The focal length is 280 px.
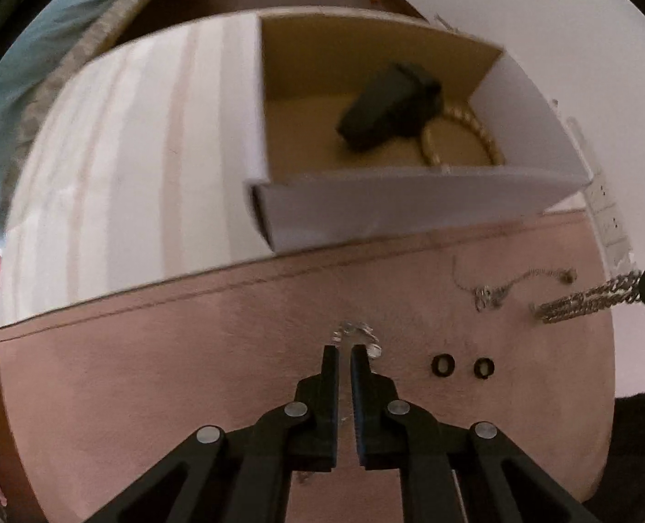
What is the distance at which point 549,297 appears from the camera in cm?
15.5

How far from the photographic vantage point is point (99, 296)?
13.0 centimetres

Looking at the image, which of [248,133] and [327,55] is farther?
[327,55]

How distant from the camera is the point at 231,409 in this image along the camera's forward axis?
0.122 metres

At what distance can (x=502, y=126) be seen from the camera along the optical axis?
0.164 meters

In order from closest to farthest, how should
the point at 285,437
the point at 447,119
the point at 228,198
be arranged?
the point at 285,437 < the point at 228,198 < the point at 447,119

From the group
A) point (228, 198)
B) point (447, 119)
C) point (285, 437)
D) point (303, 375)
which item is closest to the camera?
point (285, 437)

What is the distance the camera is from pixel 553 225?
172 mm

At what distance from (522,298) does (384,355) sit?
0.105 m

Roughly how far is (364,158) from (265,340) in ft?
0.391

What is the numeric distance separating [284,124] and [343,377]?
0.154 meters

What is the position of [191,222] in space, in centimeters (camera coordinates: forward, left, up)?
(14.7, 7.4, 2.3)

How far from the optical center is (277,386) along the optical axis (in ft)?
0.419

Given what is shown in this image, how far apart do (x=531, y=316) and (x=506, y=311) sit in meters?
0.025

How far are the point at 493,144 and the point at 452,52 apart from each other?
0.254ft

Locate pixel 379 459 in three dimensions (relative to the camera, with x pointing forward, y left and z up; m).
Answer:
(0.061, -0.015, -0.053)

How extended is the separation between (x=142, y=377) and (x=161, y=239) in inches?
3.06

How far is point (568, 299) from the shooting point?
0.134 meters

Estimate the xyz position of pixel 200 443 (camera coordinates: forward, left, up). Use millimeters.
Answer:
(60, 35, -49)

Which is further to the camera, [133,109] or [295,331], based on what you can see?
[133,109]

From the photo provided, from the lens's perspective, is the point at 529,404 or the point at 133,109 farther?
the point at 133,109

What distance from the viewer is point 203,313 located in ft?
0.440

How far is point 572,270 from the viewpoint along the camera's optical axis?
0.155m
